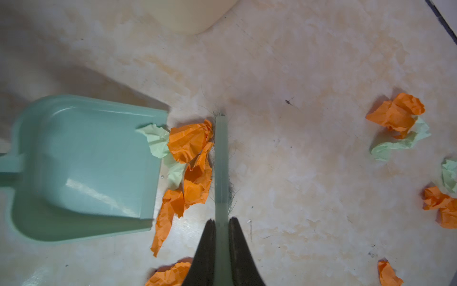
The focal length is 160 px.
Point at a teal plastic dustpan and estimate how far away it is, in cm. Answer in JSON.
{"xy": [86, 173], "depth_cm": 18.9}
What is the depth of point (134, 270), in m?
0.216
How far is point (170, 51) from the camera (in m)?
0.203
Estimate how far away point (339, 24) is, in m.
0.252
